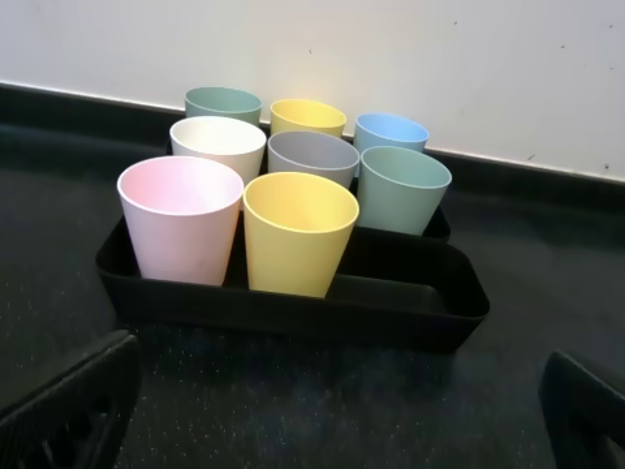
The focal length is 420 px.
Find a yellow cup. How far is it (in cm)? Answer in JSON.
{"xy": [300, 207], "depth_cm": 30.6}
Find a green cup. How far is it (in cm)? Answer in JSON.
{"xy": [389, 163], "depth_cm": 37.9}
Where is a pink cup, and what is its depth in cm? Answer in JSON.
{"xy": [179, 190], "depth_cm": 29.3}
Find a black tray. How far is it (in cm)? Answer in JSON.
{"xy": [389, 288], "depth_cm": 34.8}
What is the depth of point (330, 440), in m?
0.234
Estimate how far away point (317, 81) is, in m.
0.462
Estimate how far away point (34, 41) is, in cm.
44.1
